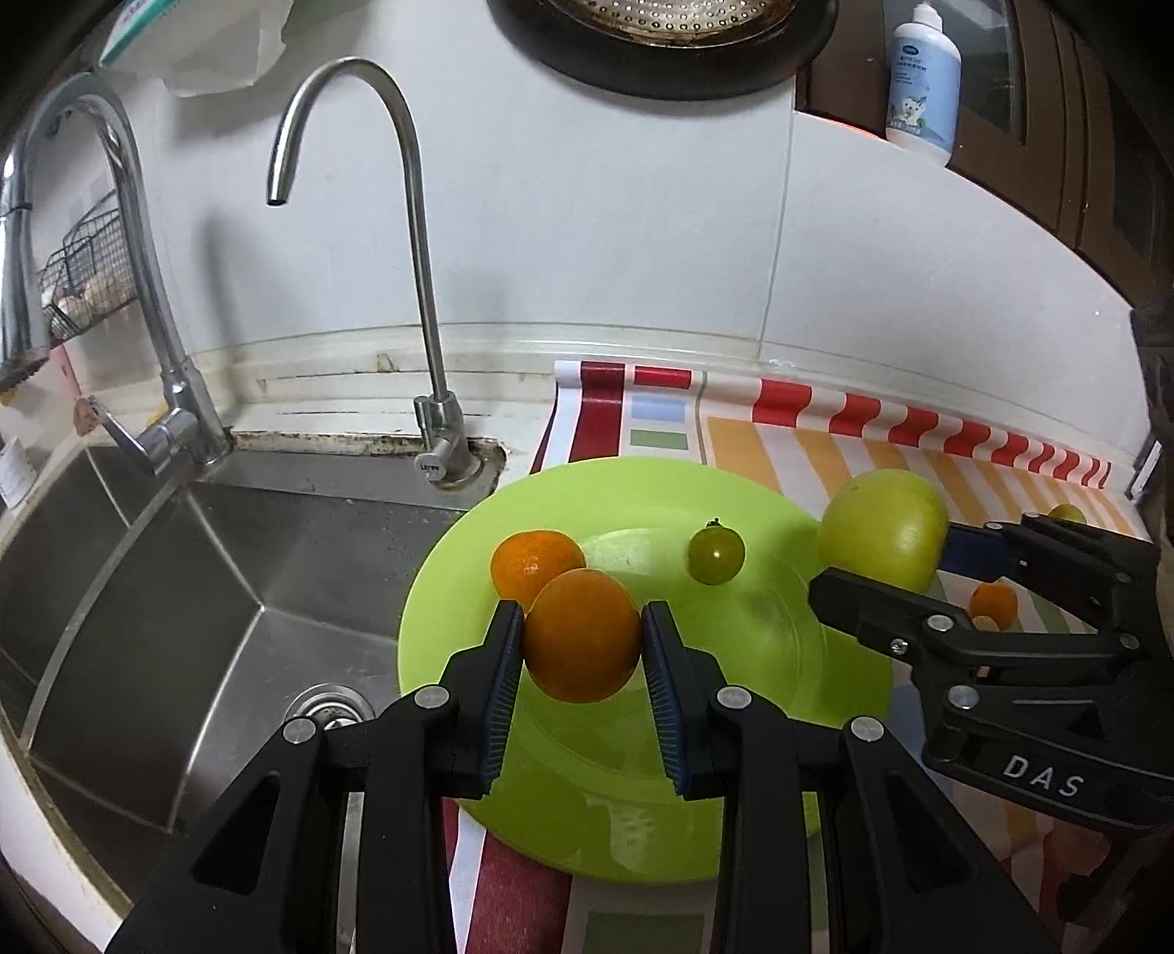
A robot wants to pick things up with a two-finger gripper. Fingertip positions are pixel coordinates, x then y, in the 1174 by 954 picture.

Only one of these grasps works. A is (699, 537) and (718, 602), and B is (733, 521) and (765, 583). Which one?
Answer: A

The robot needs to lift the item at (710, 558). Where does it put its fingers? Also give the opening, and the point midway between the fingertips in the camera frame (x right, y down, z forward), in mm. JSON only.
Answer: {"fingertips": [[695, 525], [731, 619]], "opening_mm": 63, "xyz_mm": [64, 34, 214]}

